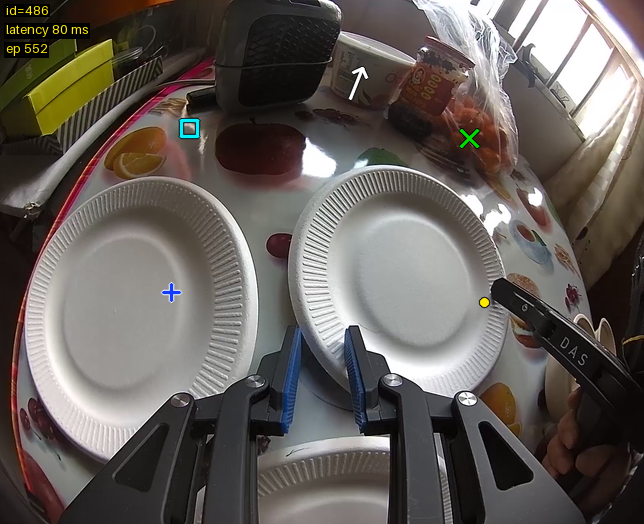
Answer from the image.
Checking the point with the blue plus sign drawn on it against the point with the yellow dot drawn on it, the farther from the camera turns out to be the point with the yellow dot drawn on it.
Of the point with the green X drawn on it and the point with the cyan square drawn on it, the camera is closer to the point with the cyan square drawn on it.
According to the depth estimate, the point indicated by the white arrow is 8.6 inches from the camera.
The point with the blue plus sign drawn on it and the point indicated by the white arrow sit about 11.9 inches from each other.
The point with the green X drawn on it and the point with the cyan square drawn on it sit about 13.4 inches from each other.
